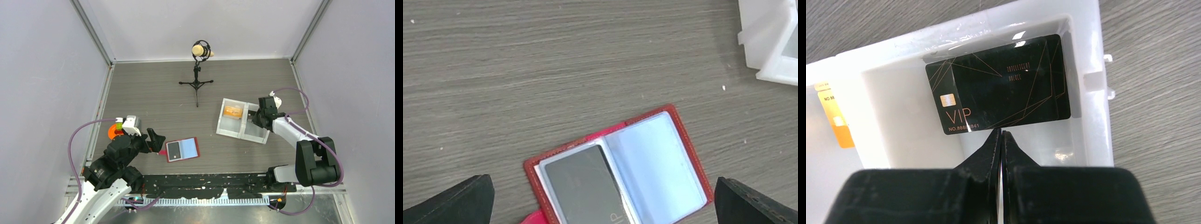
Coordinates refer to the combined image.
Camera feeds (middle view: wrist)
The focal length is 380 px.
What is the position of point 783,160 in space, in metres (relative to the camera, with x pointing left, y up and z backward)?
(-0.203, -0.054, -0.417)

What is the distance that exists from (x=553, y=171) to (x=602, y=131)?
59 millimetres

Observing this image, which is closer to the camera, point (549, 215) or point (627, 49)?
point (549, 215)

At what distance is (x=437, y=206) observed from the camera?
0.357 feet

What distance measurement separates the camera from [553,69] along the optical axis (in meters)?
0.350

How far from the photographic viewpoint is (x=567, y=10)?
373mm

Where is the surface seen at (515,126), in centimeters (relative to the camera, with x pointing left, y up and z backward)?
(7.0, -1.3, -32.2)

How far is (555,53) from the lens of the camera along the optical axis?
0.355 m

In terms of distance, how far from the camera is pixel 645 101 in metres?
0.375

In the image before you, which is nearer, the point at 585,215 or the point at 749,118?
the point at 585,215

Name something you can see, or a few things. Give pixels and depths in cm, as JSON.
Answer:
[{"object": "dark grey credit card", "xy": [591, 203], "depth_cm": 31.6}, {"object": "red card holder", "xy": [660, 167], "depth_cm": 34.7}]

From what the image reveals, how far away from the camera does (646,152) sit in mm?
347

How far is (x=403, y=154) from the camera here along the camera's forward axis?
0.937 ft

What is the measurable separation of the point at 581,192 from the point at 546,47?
0.441ft

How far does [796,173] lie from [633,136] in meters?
0.207

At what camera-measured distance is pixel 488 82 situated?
0.325 m

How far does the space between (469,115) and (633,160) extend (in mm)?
145
